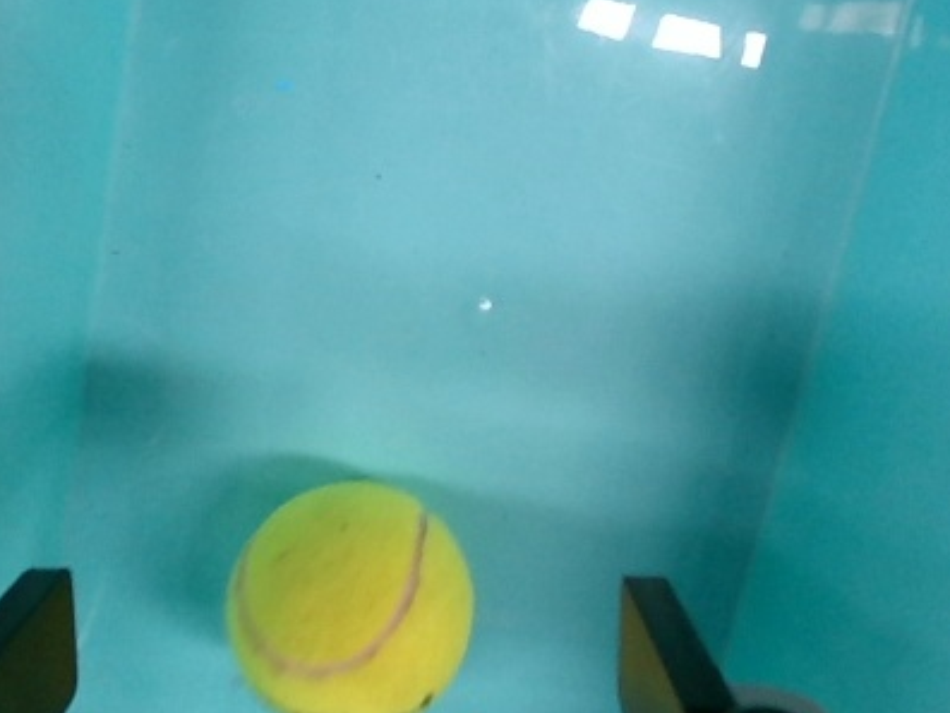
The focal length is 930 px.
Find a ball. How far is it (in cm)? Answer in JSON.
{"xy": [351, 610], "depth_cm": 22.1}
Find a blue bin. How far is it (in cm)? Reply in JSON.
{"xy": [29, 159], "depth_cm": 18.9}
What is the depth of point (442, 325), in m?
0.259
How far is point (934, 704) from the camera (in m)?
0.218
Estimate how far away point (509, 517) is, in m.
0.273
